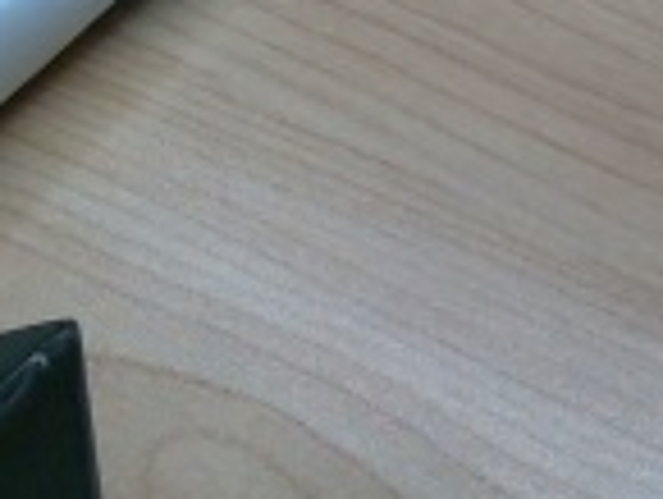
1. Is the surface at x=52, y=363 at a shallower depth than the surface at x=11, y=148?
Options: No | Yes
Yes
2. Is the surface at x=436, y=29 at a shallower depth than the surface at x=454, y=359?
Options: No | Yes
No
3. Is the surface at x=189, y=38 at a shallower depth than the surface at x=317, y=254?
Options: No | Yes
No
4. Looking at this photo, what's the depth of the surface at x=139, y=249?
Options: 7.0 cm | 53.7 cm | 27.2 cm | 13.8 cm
13.8 cm
